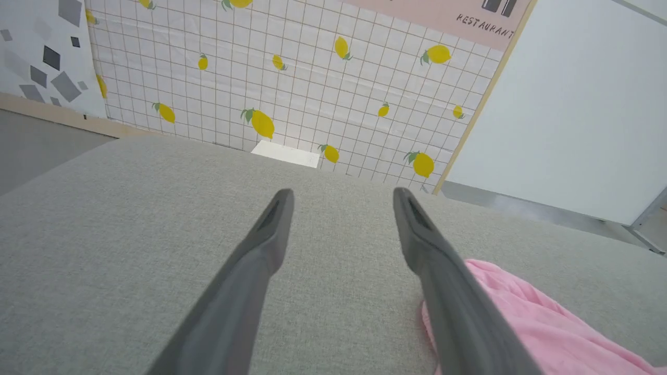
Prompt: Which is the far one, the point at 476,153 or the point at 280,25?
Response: The point at 476,153

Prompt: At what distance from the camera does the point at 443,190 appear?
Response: Approximately 1.19 m

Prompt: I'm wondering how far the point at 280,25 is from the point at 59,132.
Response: Approximately 0.97 m

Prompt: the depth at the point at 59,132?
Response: Approximately 0.95 m

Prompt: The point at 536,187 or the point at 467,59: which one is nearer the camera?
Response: The point at 467,59

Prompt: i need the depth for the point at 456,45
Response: Approximately 0.74 m

